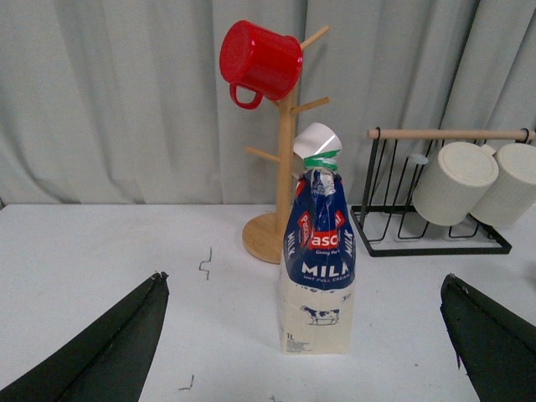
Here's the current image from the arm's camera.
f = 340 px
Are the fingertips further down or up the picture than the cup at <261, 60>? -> The fingertips are further down in the picture.
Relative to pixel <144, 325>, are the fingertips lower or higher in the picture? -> The fingertips are higher in the picture.
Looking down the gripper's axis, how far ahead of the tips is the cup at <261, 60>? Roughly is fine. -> The cup at <261, 60> is 30 centimeters ahead.
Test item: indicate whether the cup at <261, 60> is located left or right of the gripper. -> Left!
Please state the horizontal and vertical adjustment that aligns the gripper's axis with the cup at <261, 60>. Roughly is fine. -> Go 1 centimeter left and 3 centimeters up.
